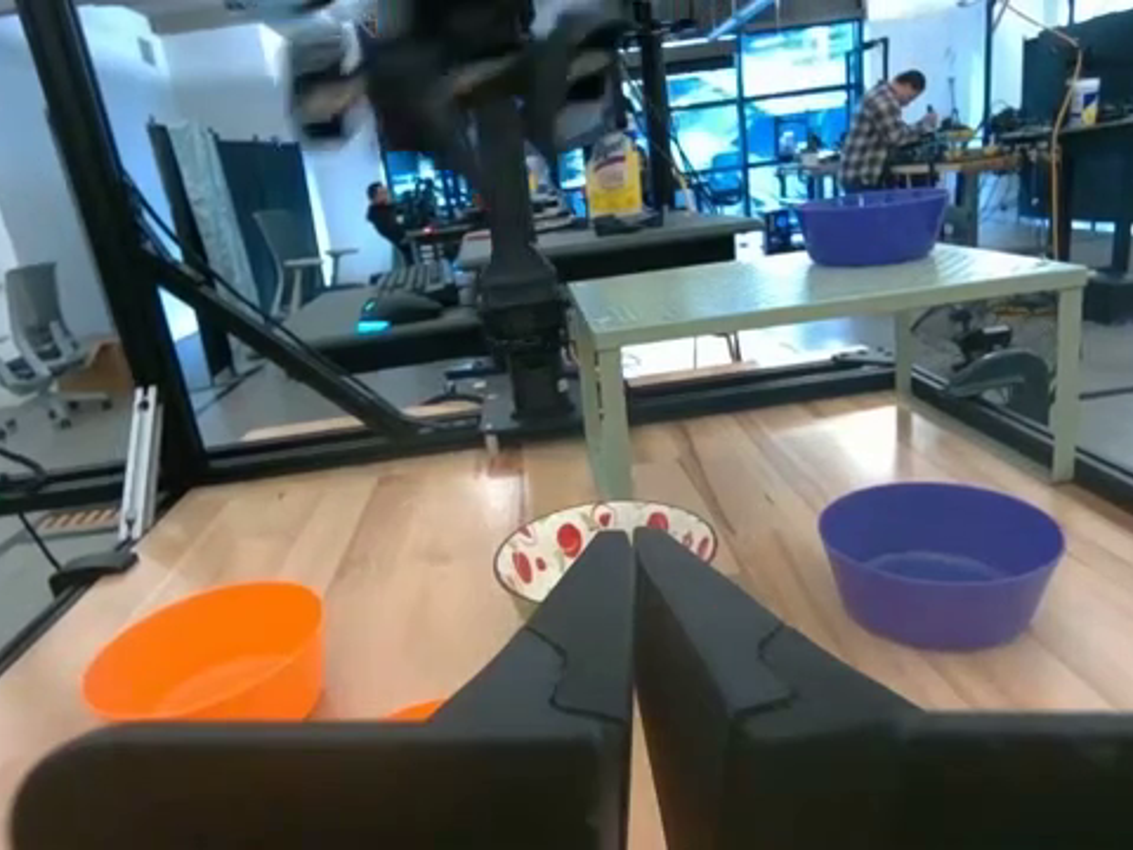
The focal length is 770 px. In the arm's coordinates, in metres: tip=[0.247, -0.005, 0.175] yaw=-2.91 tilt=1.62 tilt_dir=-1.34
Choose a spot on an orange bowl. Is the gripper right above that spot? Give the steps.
Orange bowl: pixel (218, 659)
Going straight down, the gripper lands: below the image
Error right in the image ≈ -0.233 m
Error up in the image ≈ 0.284 m
Image right, in the arm's axes = (cos(yaw), sin(yaw)) = (cos(-2.91), sin(-2.91)) = (-0.973, -0.230)
Image up, in the arm's axes = (-sin(yaw), cos(yaw)) = (0.230, -0.973)
Move = error right × image right + error up × image up = -0.233 × (-0.973, -0.230) + 0.284 × (0.230, -0.973) = (0.292, -0.223) m
Goal = tip + move = (0.247, -0.005) + (0.292, -0.223) = (0.539, -0.228) m
Distance to move = √(0.292² + (-0.223)²) = 0.367 m
Lined up (within 0.02 m)? 0.367 ≥ 0.02, so no
